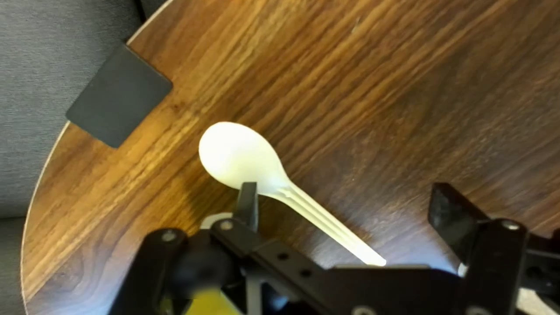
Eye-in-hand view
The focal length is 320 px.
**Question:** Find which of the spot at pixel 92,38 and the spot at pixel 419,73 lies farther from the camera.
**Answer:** spot at pixel 92,38

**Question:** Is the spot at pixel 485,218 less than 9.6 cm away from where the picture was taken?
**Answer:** Nope.

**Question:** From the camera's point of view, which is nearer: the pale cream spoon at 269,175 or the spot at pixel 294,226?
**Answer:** pale cream spoon at 269,175

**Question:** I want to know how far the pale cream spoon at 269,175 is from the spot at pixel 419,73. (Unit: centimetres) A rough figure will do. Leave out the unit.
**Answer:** 9

